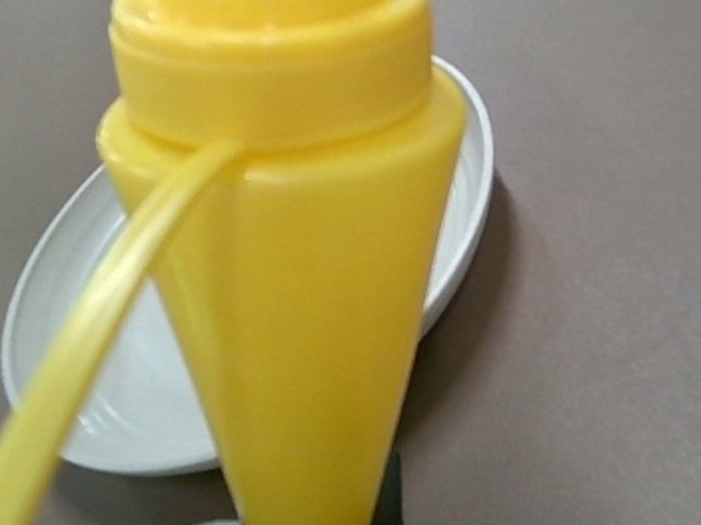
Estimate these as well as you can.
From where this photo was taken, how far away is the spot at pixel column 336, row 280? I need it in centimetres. The camera is 8.1 centimetres from the spot at pixel column 336, row 280.
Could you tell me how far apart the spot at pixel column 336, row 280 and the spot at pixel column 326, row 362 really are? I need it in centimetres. About 1.1 centimetres, straight-line.
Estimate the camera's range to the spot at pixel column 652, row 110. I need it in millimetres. The depth is 267 millimetres.
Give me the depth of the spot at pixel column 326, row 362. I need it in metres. Looks like 0.087 metres.
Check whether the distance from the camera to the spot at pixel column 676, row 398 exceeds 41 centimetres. No.
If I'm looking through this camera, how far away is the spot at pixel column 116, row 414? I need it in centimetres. Around 26.0 centimetres.
